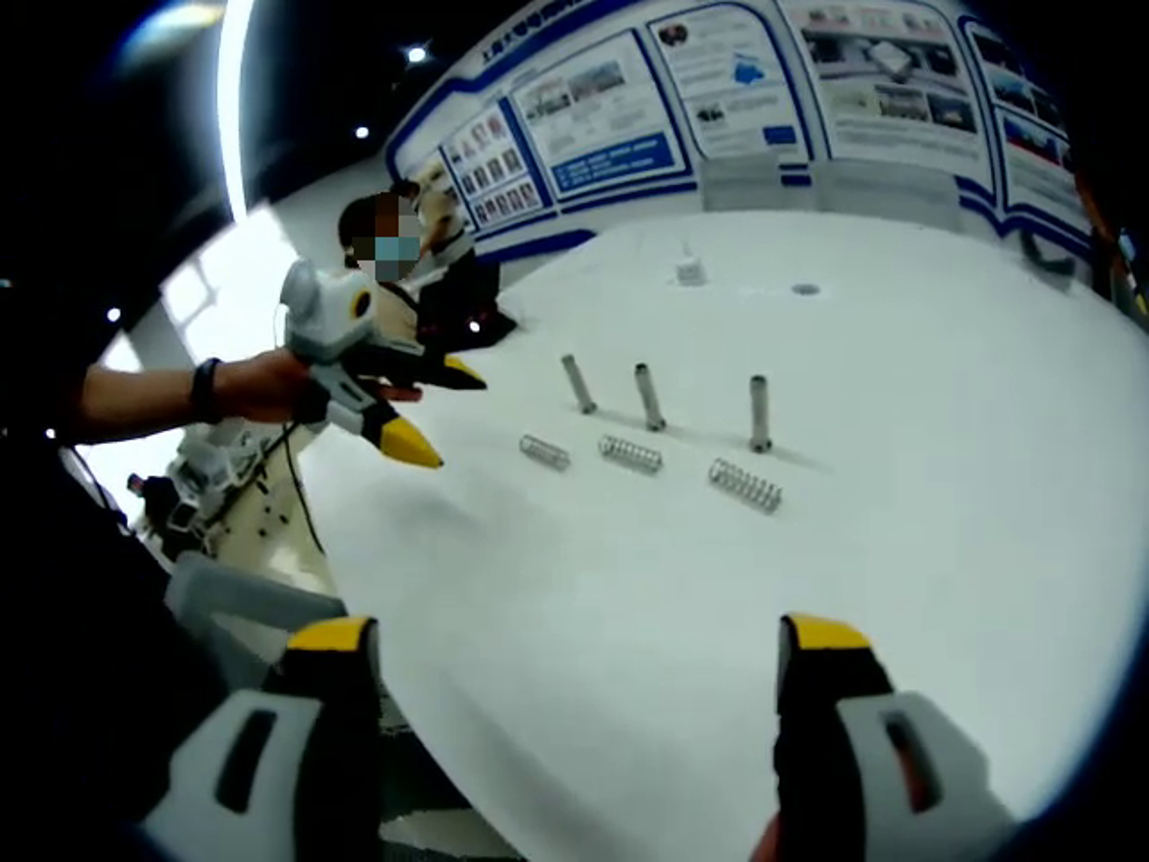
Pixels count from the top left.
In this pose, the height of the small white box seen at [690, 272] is 3.9 cm.
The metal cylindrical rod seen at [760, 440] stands 5.6 cm high.
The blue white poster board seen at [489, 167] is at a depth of 254.3 cm.
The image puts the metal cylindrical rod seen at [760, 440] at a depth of 24.2 cm.
